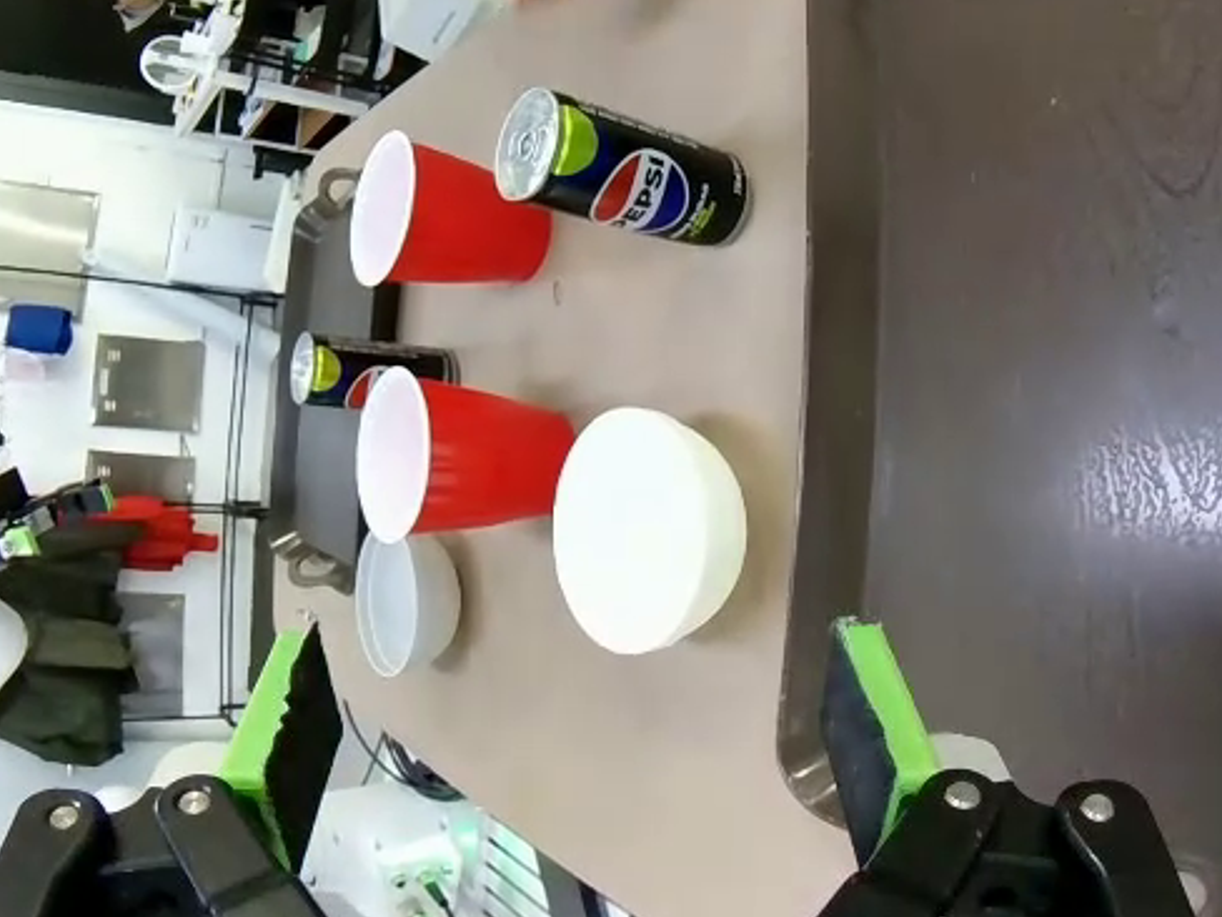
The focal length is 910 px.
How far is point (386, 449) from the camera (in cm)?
51.8
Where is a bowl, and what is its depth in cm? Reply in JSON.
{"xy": [411, 580], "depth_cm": 60.9}
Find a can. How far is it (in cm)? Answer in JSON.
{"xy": [579, 159], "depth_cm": 36.9}
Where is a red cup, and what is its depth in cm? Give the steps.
Position in the image: (434, 221)
Endpoints: (450, 154), (450, 281)
Size in pixels = 281 - 154 = 127 px
True size ≈ 7.9 cm
Depth = focal length * true size / size in pixels = 910 * 7.9 / 127 = 56.6 cm
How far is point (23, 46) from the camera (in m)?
4.15
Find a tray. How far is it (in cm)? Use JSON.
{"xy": [1080, 404], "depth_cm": 27.4}
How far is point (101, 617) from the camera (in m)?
4.04
